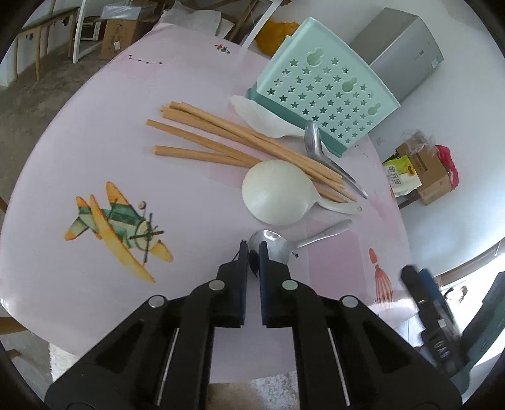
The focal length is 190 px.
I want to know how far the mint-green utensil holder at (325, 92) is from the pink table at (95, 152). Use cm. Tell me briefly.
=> ~25.0 centimeters
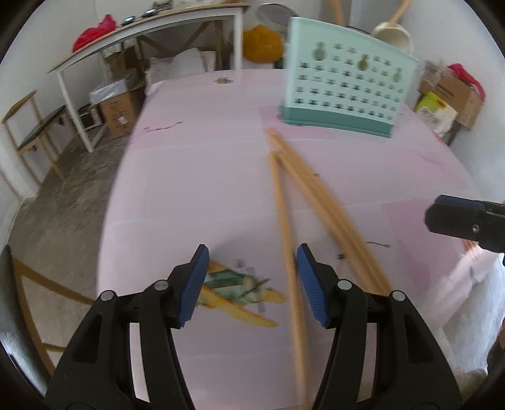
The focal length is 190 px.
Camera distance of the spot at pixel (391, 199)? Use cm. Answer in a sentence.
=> The spot at pixel (391, 199) sits about 16.4 centimeters away.
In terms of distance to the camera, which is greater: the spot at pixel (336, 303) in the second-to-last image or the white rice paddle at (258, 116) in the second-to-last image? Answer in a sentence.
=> The farther one is the white rice paddle at (258, 116) in the second-to-last image.
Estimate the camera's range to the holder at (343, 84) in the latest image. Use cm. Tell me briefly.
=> Around 19.2 centimeters.
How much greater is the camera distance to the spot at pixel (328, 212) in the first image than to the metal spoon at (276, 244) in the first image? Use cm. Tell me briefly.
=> Around 6.7 centimeters, I think.
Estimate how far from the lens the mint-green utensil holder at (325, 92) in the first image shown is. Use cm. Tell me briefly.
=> About 20.3 centimeters.
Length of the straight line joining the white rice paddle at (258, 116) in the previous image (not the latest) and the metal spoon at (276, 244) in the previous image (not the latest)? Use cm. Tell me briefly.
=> Best guess: 16.5 centimeters.
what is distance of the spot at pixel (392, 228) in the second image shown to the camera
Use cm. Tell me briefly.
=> 14.3 centimeters.
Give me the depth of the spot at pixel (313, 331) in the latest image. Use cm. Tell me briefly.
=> Looks like 9.6 centimeters.
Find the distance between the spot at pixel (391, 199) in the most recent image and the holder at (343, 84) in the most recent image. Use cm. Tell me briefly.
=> About 14.9 centimeters, straight-line.
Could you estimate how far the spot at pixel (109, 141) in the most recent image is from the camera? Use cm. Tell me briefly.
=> 104.4 centimeters from the camera.
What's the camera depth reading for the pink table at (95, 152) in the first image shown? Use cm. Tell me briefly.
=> Estimated at 10.3 centimeters.
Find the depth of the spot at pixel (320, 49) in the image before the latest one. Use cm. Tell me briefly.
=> 15.7 centimeters, roughly.
